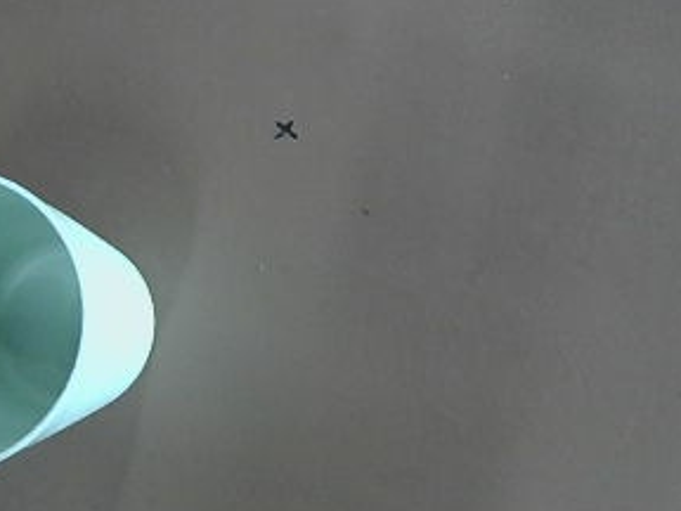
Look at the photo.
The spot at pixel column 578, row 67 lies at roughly 34.3 cm from the camera.
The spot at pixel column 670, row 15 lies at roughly 34.0 cm from the camera.
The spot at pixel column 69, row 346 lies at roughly 36.0 cm from the camera.
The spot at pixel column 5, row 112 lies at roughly 37.1 cm from the camera.
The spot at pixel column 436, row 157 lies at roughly 34.8 cm from the camera.
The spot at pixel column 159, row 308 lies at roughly 35.8 cm from the camera.
